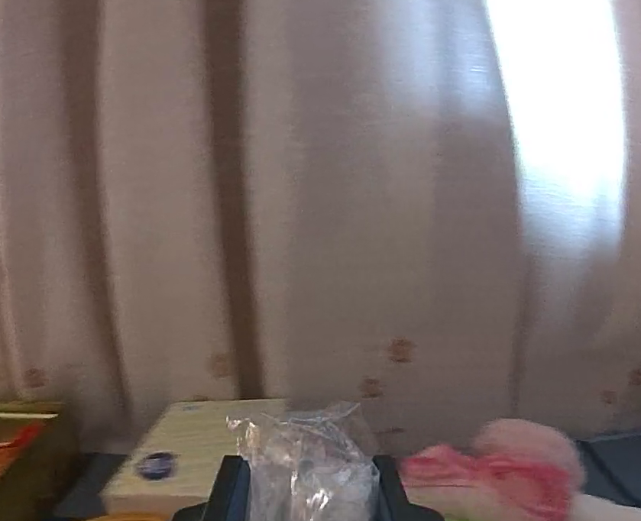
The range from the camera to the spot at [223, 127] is 0.308 m.
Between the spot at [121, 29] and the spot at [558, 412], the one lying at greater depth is the spot at [558, 412].
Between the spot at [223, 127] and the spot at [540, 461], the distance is 0.282 m.
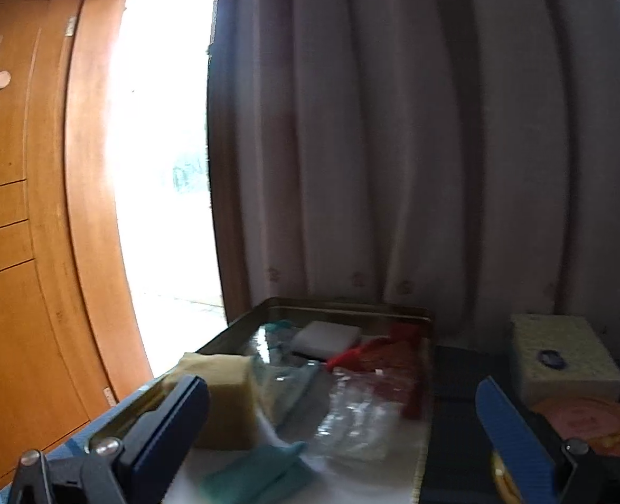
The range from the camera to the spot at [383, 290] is 0.347 m.
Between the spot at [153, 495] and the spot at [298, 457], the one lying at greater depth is the spot at [298, 457].
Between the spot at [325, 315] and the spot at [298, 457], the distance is 0.193 m.
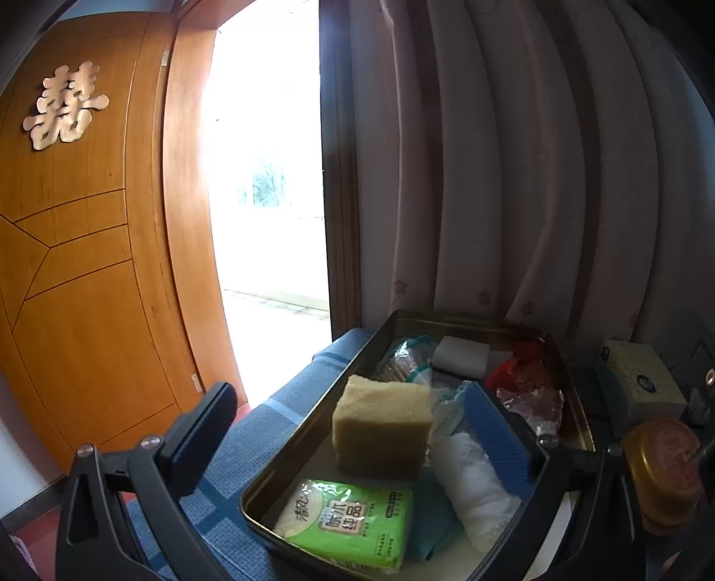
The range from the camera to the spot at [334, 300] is 0.449 m.
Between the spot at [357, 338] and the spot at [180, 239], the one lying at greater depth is the spot at [180, 239].
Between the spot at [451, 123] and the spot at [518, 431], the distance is 0.269 m.
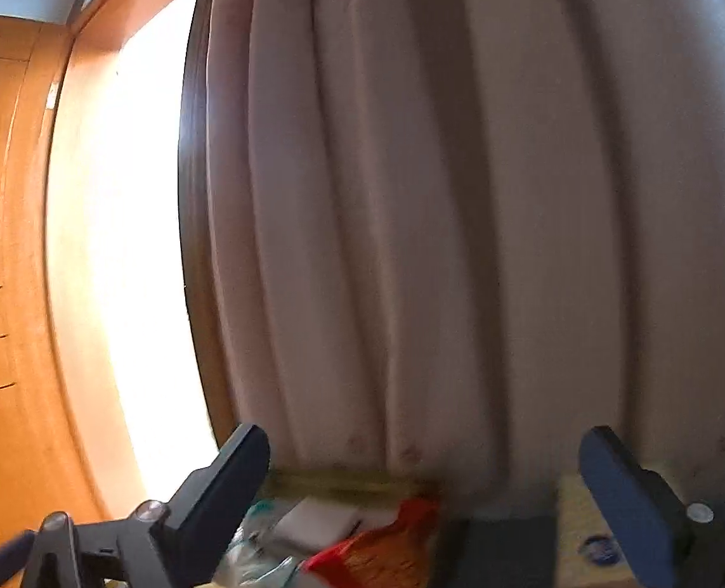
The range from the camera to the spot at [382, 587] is 0.186 m.
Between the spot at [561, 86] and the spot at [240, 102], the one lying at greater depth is the spot at [240, 102].
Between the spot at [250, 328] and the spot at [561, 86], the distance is 0.310 m.
